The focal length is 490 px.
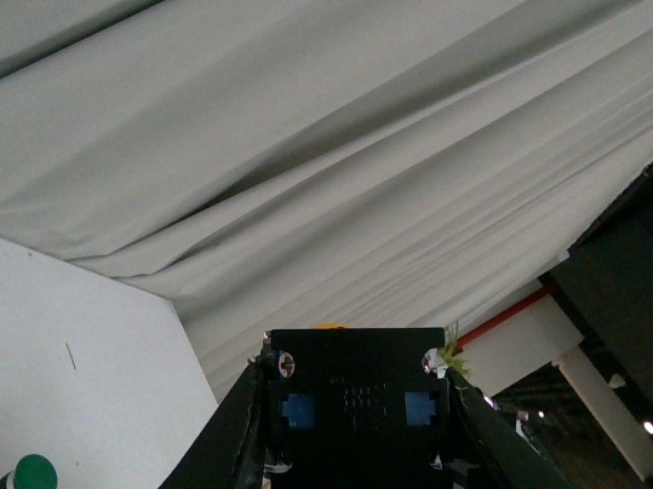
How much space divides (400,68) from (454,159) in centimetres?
43.8

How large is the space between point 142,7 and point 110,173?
0.708ft

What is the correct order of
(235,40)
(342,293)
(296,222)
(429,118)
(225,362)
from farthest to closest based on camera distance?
(342,293), (225,362), (296,222), (429,118), (235,40)

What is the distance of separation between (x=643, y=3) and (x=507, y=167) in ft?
1.365

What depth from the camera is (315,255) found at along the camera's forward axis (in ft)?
3.410

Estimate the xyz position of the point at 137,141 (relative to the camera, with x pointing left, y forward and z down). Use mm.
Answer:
(209, 527, -114)

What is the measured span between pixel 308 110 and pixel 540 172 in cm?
90.1

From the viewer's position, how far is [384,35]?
0.571 metres

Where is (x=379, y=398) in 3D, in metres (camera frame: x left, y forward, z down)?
(-0.010, 0.086, 0.028)

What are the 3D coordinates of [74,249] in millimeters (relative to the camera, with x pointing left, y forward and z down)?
(353, 657, 8)

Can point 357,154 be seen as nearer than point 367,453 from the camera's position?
No

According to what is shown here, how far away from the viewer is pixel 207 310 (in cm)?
104.0

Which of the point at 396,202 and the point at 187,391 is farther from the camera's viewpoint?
the point at 396,202

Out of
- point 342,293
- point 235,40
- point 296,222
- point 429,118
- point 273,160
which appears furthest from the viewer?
point 342,293

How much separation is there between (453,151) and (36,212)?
0.770 metres

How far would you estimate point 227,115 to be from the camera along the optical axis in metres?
0.561

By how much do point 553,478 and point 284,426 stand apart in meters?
0.043

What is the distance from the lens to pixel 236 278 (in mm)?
994

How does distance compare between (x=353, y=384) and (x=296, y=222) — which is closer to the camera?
(x=353, y=384)

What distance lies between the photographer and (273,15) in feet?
1.523

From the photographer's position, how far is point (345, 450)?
0.277 feet

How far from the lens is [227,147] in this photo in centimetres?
60.9

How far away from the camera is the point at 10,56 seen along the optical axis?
37.8 cm
